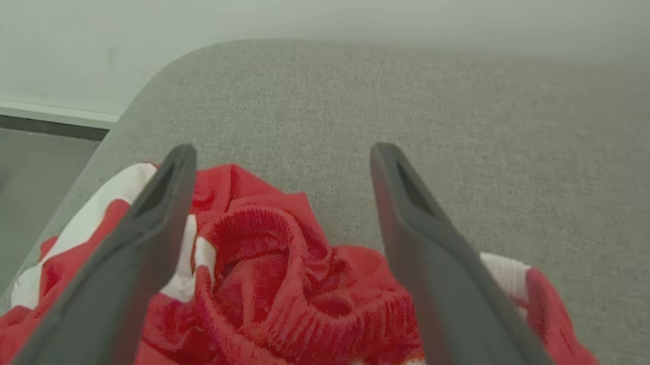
Need to know how much deeper the spot at (533, 73) is than the spot at (438, 151).
1.4 in
Guess how far the spot at (226, 143) is from the lens.
9.5 in
Tell me the distance from the camera to the spot at (274, 33).
18.6 in
What distance is the spot at (2, 238) from the camera at?
23.3 in
How far from the spot at (533, 73) is the spot at (592, 187)?
3.3 in
What's the distance to the spot at (592, 187) from the camera position?
8.4 in
depth from camera for the spot at (341, 221)
8.2 in
Roughly how far is the spot at (2, 238) from the spot at (274, 33) in the actual scene?
19.8 in
